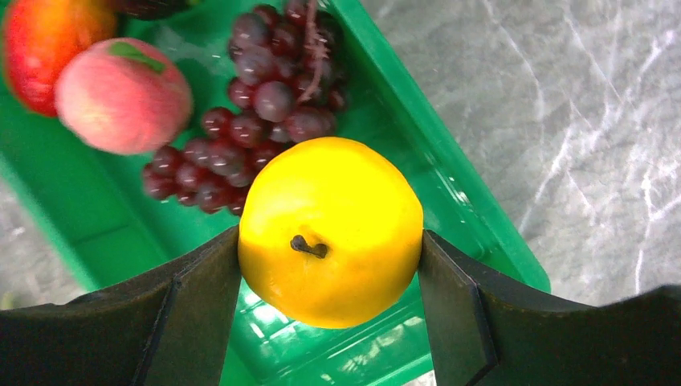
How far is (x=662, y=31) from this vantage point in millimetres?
207

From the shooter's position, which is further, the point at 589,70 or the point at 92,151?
the point at 92,151

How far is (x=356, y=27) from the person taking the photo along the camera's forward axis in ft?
0.572

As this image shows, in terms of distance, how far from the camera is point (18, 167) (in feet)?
0.743

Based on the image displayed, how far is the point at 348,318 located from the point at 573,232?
0.186 metres

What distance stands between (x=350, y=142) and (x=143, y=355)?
93 mm

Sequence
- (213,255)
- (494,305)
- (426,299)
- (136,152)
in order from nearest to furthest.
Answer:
(494,305)
(213,255)
(426,299)
(136,152)

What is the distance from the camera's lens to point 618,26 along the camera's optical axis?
0.210 meters

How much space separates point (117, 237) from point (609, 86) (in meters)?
0.352

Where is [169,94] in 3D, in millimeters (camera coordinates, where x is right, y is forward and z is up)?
(-109, 214, 60)

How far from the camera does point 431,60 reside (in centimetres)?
23.0

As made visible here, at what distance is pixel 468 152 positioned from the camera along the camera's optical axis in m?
0.235

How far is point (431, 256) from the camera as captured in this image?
122mm

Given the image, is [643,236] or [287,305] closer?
[287,305]

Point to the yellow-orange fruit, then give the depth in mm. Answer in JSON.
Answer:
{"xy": [331, 229], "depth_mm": 119}

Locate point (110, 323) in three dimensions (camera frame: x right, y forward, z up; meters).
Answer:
(-0.042, 0.062, -0.024)

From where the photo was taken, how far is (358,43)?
179 mm

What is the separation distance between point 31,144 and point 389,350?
0.933ft
